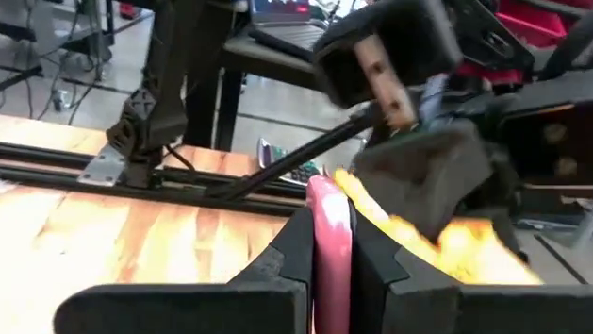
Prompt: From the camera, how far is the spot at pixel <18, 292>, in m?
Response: 0.334 m

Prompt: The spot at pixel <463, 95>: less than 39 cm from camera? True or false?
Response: true

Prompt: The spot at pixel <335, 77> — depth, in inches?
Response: 6.6 in

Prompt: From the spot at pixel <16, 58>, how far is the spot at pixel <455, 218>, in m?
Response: 3.481 m

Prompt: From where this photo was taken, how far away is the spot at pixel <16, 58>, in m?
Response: 2.521 m

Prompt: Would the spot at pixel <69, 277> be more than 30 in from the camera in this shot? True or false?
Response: false

